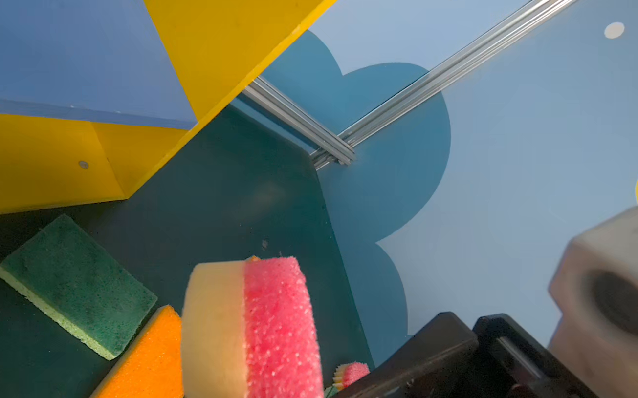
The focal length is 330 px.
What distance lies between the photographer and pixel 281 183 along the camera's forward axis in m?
0.692

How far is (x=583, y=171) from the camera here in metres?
0.688

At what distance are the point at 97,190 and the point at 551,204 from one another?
0.769m

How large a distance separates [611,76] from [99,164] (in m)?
0.845

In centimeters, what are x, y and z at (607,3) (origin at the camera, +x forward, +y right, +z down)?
(72.3, 50.3, -31.4)

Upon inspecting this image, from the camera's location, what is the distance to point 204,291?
0.091 meters

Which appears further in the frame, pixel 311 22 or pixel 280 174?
pixel 280 174

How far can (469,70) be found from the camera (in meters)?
0.810

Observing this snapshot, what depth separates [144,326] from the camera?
0.302m

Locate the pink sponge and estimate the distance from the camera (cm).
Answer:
(280,361), 7.9 cm

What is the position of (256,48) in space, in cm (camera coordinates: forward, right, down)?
(27.2, -5.1, -10.7)

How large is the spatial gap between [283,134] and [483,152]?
434 mm

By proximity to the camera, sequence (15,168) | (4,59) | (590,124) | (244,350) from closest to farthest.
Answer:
1. (244,350)
2. (4,59)
3. (15,168)
4. (590,124)

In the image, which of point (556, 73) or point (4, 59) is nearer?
point (4, 59)

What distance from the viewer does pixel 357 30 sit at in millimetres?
652

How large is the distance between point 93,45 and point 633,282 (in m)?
0.301

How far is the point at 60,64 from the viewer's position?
0.203m

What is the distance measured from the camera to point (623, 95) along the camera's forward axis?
2.250 ft
